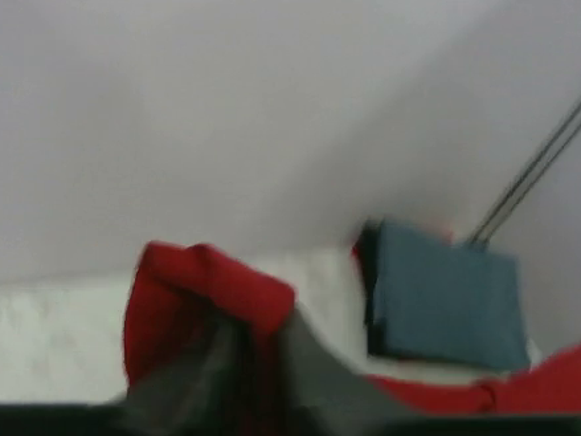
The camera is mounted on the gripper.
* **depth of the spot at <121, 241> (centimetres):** 72.9
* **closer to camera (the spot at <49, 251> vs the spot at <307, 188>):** spot at <49, 251>
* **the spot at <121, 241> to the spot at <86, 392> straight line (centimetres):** 21.2
